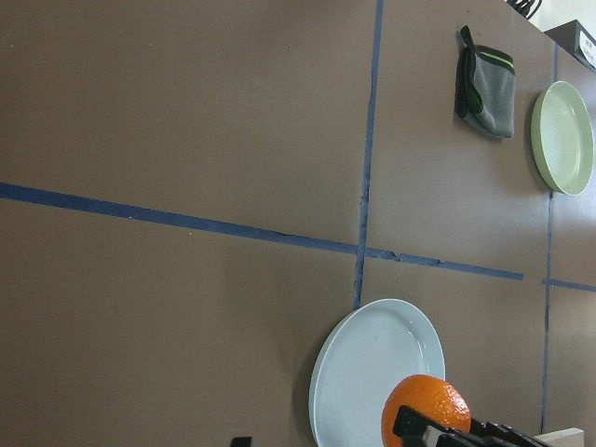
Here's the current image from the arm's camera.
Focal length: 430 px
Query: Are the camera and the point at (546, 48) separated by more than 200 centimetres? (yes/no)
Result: No.
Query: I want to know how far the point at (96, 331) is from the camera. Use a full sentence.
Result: In camera coordinates, the point at (96, 331) has a depth of 30.9 centimetres.
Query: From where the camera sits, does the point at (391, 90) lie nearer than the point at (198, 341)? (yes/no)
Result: No.
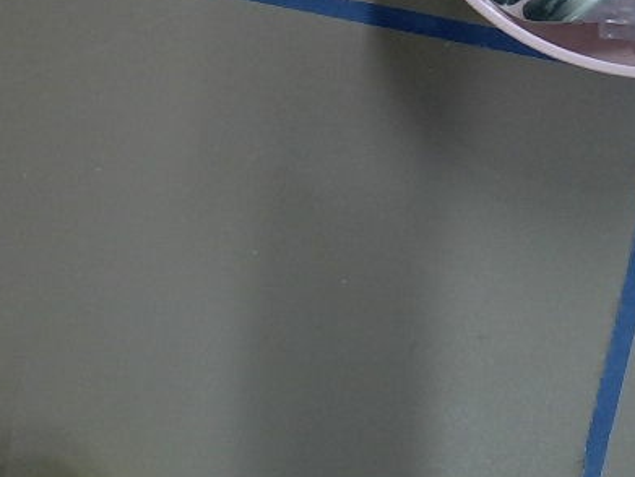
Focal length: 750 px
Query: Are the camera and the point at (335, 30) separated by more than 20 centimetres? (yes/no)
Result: Yes.
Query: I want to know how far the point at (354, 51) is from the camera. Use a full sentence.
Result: In camera coordinates, the point at (354, 51) has a depth of 35.5 centimetres.
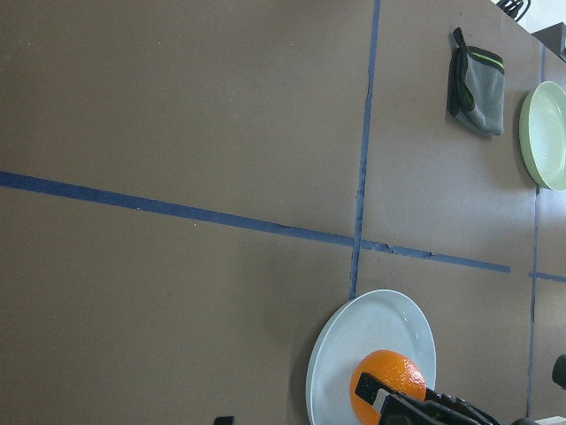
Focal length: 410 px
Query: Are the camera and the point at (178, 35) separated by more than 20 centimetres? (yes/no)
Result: Yes.
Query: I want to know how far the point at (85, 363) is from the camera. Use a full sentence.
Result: In camera coordinates, the point at (85, 363) has a depth of 29.7 centimetres.
